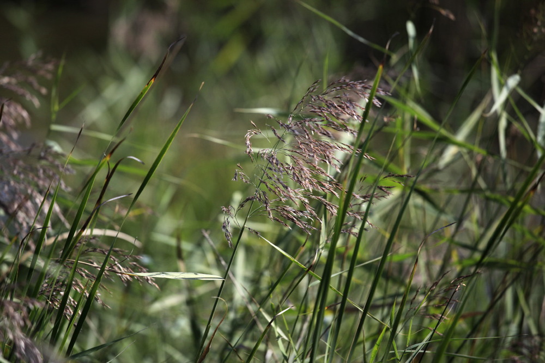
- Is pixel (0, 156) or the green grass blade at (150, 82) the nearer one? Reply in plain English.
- The green grass blade at (150, 82) is closer.
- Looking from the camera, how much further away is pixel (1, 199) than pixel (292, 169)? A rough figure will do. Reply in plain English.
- Looks like 28 centimeters.
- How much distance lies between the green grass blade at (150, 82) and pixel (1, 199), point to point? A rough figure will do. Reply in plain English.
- My estimate is 40 centimeters.
